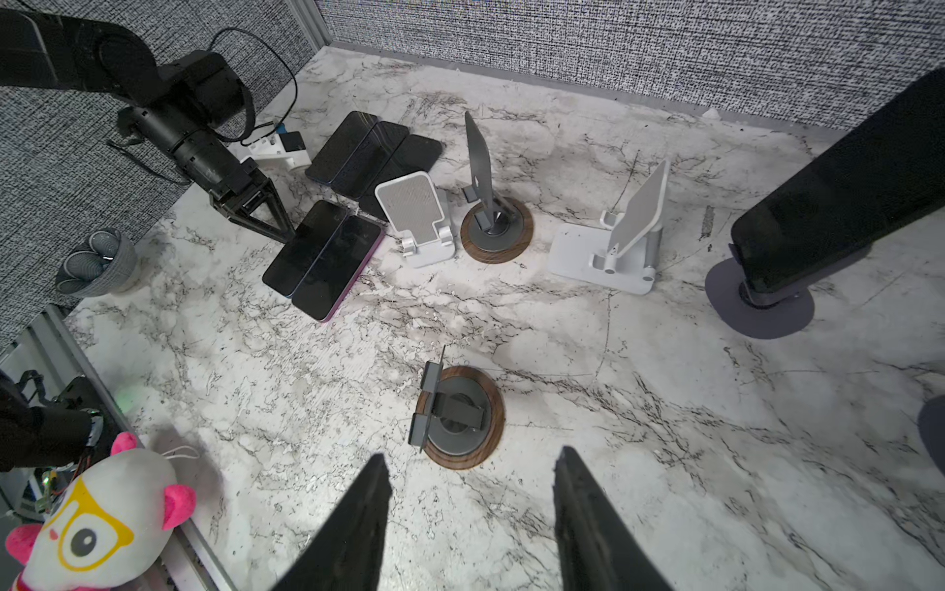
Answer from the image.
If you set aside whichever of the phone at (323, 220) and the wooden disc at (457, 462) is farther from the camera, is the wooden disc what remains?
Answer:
yes
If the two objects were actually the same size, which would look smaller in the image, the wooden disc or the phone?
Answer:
the phone
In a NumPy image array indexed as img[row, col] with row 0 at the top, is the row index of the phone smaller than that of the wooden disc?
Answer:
yes
